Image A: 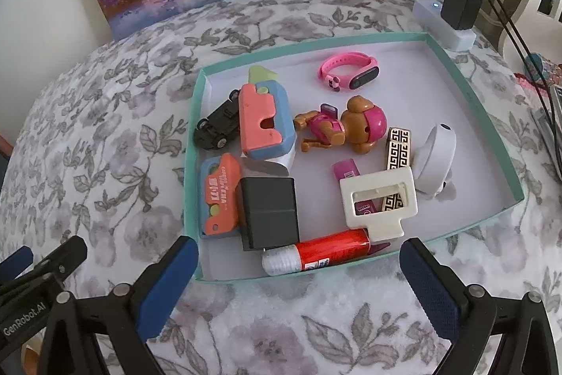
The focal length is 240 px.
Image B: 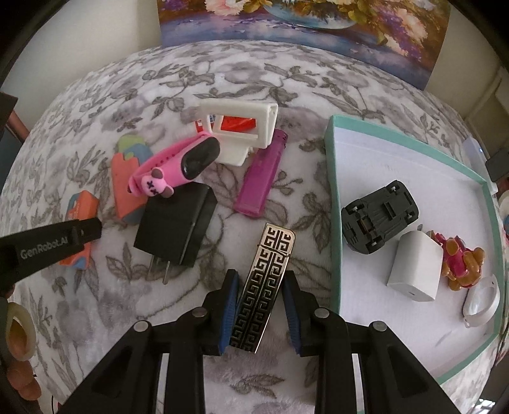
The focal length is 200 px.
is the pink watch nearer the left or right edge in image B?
Left
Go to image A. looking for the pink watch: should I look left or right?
Right
